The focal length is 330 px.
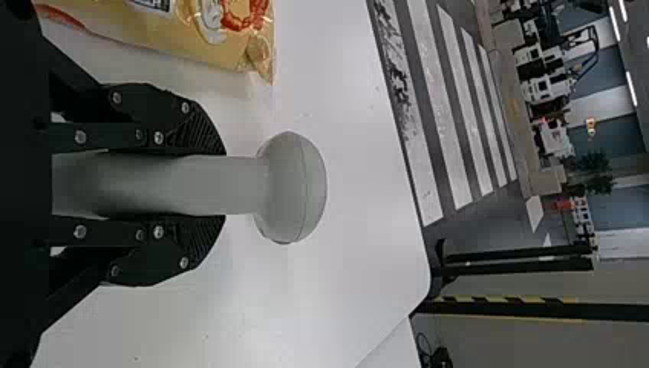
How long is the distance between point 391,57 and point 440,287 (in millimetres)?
1680

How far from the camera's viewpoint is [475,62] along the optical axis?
186.95 inches

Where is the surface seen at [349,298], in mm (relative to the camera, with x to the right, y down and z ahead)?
(22, 125, 359)

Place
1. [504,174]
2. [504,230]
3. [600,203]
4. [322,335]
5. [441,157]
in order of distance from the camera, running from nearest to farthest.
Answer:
[322,335], [441,157], [504,230], [504,174], [600,203]

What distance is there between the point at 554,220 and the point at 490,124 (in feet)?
19.108

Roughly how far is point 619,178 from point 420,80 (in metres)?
12.495

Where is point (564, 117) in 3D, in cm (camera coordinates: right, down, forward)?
(573.8, -159.9, 807.4)

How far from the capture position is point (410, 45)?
2.837m

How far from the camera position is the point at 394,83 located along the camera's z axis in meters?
2.416

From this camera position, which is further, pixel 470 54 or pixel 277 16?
pixel 470 54

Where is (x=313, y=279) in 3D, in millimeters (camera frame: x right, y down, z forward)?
(-16, 94, 321)

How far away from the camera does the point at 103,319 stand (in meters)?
0.187

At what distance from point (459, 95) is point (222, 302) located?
156.86 inches

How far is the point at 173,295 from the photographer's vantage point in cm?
21.9

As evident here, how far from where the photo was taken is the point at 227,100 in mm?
283

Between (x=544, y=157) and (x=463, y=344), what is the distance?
7726 mm

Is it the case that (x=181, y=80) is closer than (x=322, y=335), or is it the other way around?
(x=181, y=80)

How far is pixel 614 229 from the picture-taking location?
11.460 m

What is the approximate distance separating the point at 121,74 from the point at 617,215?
15134 mm

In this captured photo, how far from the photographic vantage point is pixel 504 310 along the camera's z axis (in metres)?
1.200

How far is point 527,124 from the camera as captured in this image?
6794mm

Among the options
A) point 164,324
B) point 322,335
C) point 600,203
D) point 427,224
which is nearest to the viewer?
point 164,324

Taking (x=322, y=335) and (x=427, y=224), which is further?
(x=427, y=224)
